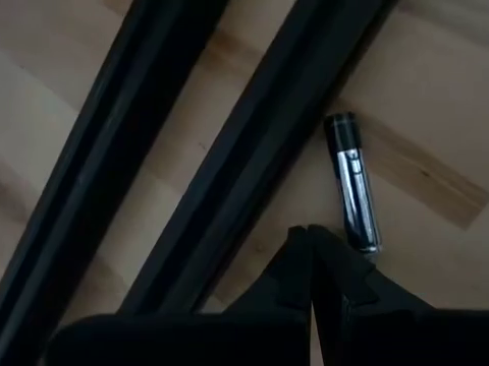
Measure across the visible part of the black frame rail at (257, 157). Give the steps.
Physical span ~ 2.2 cm
Endpoints: (219, 133), (281, 172)
Span in pixels = sqrt((281 - 219)**2 + (172 - 133)**2) = 73 px
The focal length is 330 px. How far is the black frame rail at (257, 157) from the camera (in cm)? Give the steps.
Depth = focal length * physical span / span in pixels = 330 * 2.2 / 73 = 9.9 cm
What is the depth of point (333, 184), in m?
0.108
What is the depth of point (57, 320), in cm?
14.9
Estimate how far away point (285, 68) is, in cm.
9.4
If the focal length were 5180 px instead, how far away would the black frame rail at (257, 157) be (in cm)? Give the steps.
Depth = focal length * physical span / span in pixels = 5180 * 2.2 / 73 = 156.1 cm
